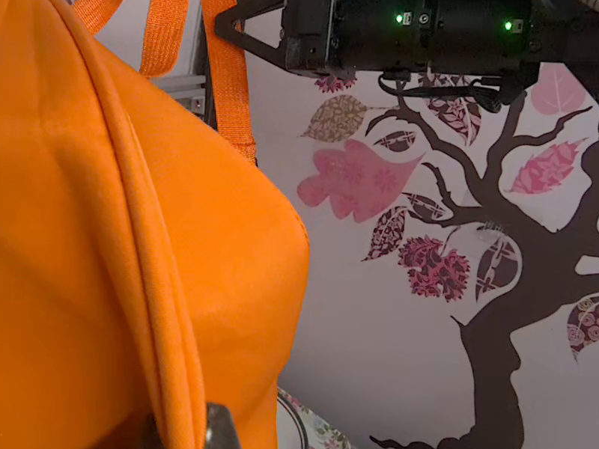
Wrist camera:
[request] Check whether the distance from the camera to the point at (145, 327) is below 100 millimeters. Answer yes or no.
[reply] Yes.
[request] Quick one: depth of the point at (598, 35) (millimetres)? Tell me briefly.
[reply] Roughly 290 millimeters.
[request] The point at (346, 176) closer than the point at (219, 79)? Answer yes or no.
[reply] No.
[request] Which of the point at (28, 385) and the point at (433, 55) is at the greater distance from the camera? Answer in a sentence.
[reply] The point at (433, 55) is the more distant one.
